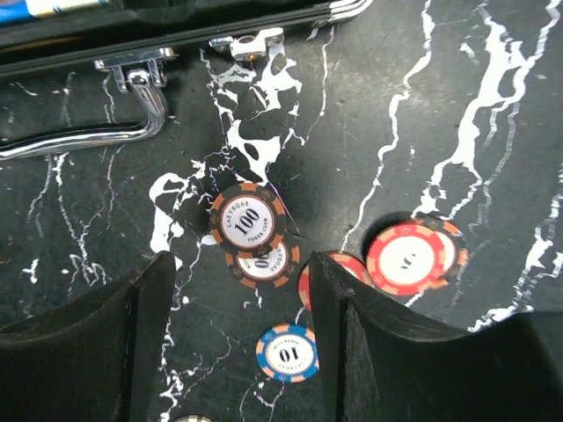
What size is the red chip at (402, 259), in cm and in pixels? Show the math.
Actual size ≈ 3.9 cm
Edges: (369, 272), (444, 245)
Size in the image = sqrt((444 - 369)^2 + (272 - 245)^2) = 80 px
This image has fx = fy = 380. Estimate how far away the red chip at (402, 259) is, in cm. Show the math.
Distance from the camera = focal length * actual size / size in the image = 380 * 3.9 / 80 = 18.5 cm
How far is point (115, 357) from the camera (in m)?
0.09
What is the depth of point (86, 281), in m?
0.22
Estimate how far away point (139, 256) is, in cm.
21.4
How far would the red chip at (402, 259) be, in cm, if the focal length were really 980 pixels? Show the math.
Distance from the camera = focal length * actual size / size in the image = 980 * 3.9 / 80 = 47.8 cm
